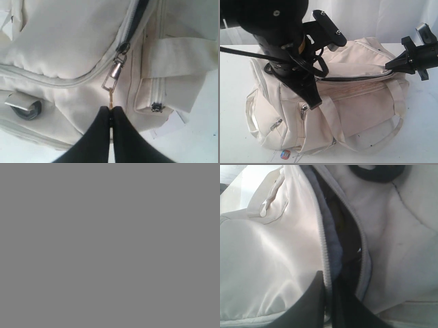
What is the distance between the camera and point (355, 188)? Tell me briefly.
Answer:
About 121 millimetres.
What's the z-distance of point (374, 258) from the camera? Tell me briefly.
Answer:
110 millimetres from the camera.
Which one is deeper in the image, point (430, 312) or point (348, 309)? Tell me briefly.
Answer:
That's point (430, 312).
Looking at this photo, what's the depth of point (407, 297)? Tell me briefly.
Answer:
I'd say 98 millimetres.
Please verify whether the lens is less than 200 millimetres from point (317, 192).
Answer:
yes
depth from camera for point (359, 210)
Tell me briefly.
Answer:
It's about 118 millimetres away.
what's the real distance point (407, 297) to point (430, 312)
Tell me briefly.
Answer:
About 18 millimetres.
